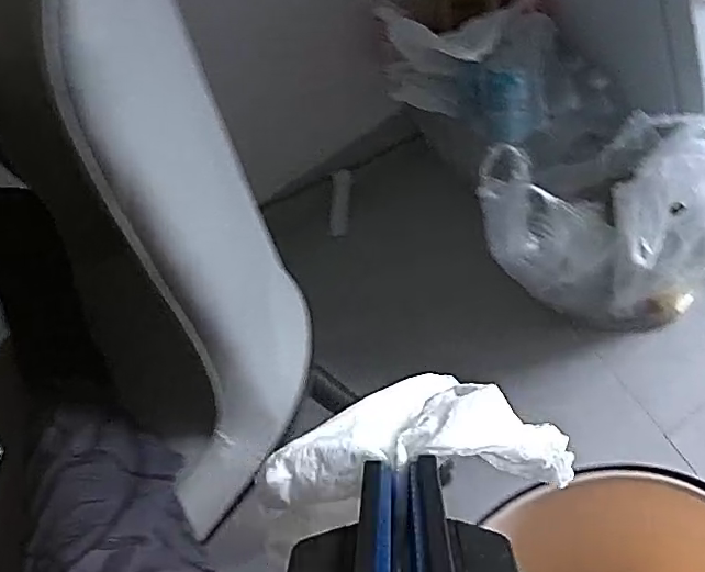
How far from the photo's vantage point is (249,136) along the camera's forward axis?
1212 mm

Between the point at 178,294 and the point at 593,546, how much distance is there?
36.8 centimetres

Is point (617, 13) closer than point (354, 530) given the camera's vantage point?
No

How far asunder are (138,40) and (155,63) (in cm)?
2.5

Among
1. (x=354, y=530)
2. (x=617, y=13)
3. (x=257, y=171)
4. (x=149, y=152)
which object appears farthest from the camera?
(x=257, y=171)

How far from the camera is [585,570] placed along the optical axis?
0.516 meters

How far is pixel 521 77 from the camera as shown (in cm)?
84.7

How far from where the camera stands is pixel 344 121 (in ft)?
4.144

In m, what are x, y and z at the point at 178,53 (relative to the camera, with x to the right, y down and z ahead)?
(-0.125, -0.166, 0.453)

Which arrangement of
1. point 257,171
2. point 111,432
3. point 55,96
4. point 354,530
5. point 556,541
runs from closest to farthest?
point 354,530 → point 55,96 → point 556,541 → point 111,432 → point 257,171

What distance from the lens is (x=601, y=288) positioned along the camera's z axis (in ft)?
2.829

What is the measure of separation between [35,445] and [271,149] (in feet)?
2.775

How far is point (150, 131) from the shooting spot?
396 mm

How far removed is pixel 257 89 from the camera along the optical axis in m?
1.159

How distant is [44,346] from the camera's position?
1.998 feet

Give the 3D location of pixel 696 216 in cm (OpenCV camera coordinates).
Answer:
(42.2, -8.8, 75.3)

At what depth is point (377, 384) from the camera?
1.026 meters

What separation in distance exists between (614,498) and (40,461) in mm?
429

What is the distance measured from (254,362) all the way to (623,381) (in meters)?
0.555

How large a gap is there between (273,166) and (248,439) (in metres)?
0.807

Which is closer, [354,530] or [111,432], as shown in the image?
[354,530]

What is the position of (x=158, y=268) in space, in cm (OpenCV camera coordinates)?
(-12.8, -1.2, 43.3)

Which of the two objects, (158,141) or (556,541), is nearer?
(158,141)
